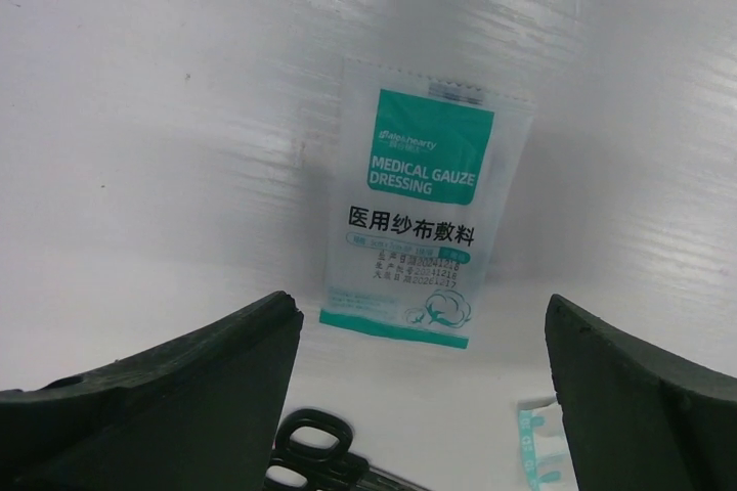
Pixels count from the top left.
Looking down the gripper's axis, the fingertips are behind the gauze dressing packet at (432, 132) by 3.6 cm.
Centering the tool tip on the gauze dressing packet at (432, 132) calls for a sideways translation of 0.4 cm right.
